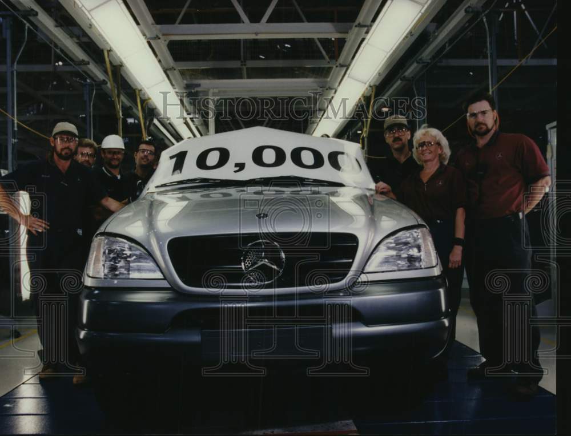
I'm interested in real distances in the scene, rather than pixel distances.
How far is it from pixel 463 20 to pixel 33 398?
5.15 meters

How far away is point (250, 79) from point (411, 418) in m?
6.45

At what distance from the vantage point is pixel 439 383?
9.70 ft

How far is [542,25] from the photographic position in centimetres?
827

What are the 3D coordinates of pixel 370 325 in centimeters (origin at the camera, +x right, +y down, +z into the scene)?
(35, 44, 205)

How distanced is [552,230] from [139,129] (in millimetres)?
11460

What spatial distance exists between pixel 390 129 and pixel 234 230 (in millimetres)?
2231

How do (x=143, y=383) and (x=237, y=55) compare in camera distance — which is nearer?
(x=143, y=383)

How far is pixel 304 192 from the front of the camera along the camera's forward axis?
111 inches

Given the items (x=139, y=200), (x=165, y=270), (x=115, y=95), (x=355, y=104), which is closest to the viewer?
(x=165, y=270)

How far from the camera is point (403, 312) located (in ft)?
6.88

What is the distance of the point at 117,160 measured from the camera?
4270mm

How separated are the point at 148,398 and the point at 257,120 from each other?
10.2 metres

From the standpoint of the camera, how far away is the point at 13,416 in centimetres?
253

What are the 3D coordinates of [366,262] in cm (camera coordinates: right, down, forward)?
(35, 19, 217)

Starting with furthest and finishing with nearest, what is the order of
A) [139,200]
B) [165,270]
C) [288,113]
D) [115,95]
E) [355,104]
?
[288,113], [355,104], [115,95], [139,200], [165,270]

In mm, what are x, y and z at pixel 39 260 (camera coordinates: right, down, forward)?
(-1623, 281, 3303)

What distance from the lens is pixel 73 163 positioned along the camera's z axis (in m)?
3.49

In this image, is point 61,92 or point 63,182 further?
point 61,92

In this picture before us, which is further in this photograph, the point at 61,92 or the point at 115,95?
the point at 61,92

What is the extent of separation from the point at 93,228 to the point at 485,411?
9.34 feet

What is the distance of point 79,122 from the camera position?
1363 centimetres

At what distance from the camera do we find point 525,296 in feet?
9.68
